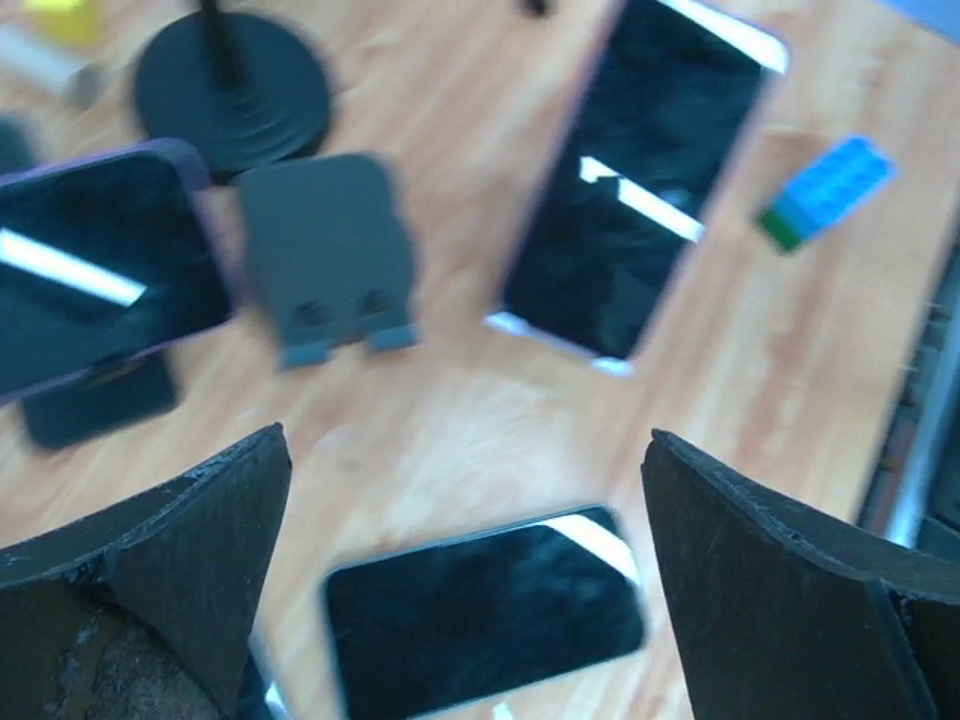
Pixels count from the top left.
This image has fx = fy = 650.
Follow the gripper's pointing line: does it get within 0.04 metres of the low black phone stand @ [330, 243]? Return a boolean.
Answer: False
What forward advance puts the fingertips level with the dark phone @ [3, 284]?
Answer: 0.081 metres.
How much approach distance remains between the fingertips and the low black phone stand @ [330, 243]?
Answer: 0.139 metres.
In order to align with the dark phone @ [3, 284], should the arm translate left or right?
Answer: Left.
